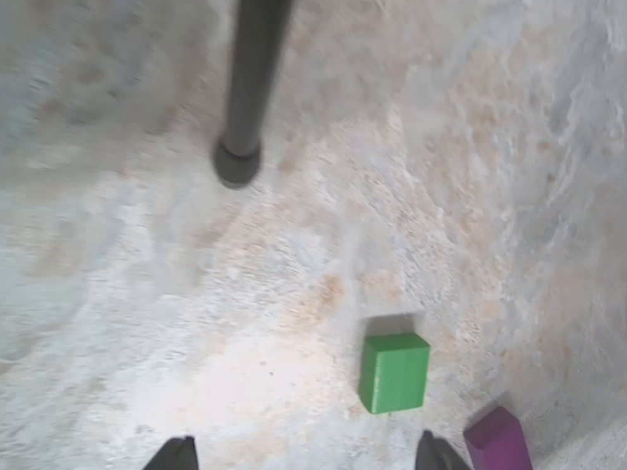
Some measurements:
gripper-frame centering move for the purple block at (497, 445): 4.1 inches right, 4.8 inches down
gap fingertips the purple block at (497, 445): 7.2 inches
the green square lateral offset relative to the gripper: 1.5 inches right
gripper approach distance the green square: 3.1 inches
